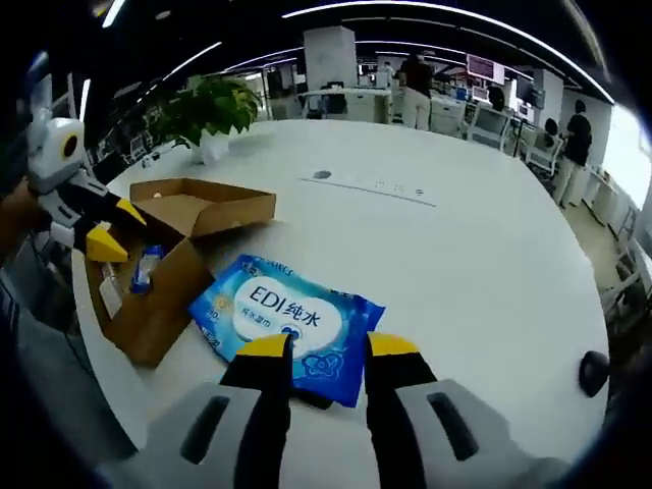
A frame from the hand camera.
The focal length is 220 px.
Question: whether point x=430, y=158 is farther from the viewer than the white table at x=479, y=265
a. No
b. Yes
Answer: b

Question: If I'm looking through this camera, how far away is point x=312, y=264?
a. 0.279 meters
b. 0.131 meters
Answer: a

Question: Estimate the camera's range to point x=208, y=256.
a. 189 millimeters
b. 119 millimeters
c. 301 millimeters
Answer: c

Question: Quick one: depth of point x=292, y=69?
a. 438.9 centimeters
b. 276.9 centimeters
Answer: a

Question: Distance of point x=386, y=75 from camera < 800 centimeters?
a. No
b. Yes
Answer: b

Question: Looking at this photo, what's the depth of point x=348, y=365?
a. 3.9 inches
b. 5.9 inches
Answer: b

